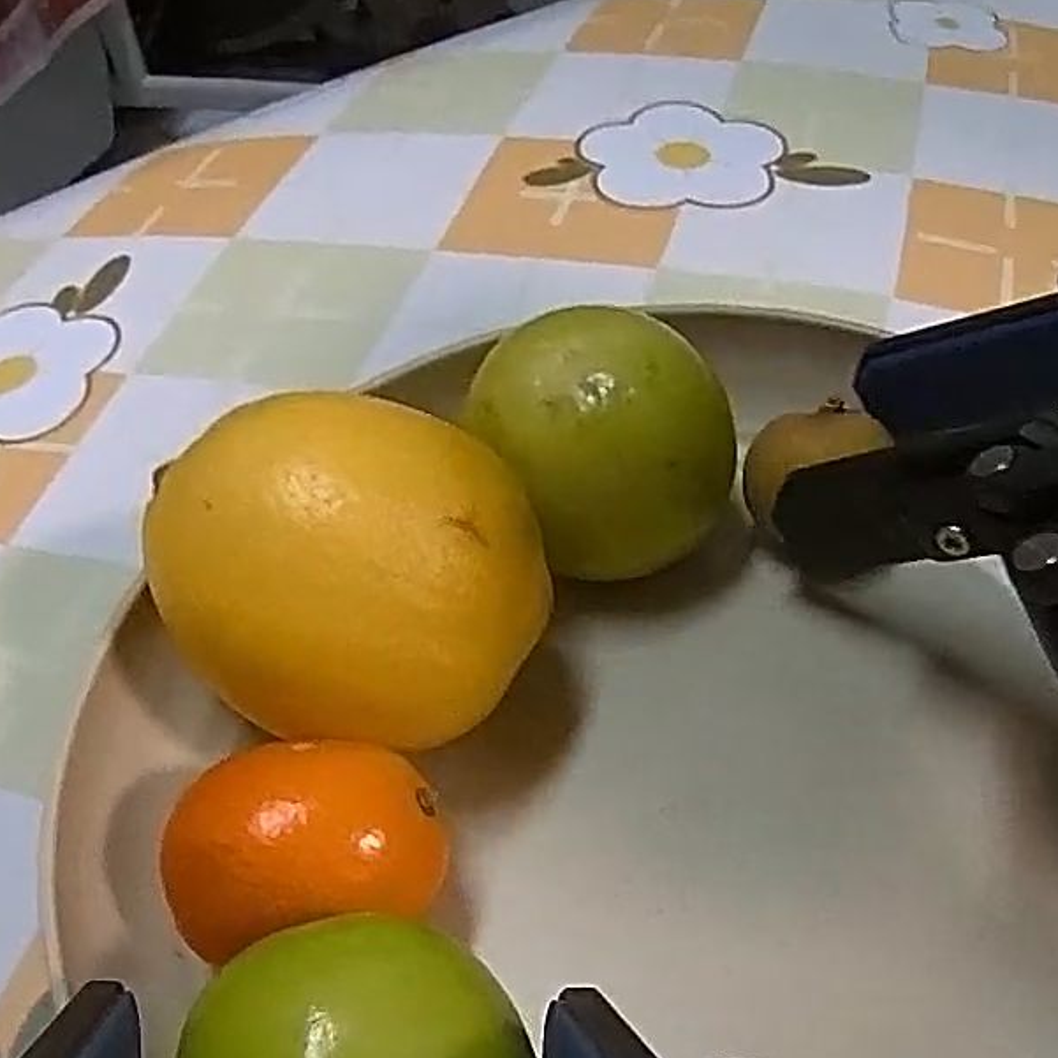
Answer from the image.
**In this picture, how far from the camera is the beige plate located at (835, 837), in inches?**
8

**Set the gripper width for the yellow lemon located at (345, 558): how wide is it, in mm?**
61

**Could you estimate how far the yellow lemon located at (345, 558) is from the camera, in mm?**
182

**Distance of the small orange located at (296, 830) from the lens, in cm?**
18

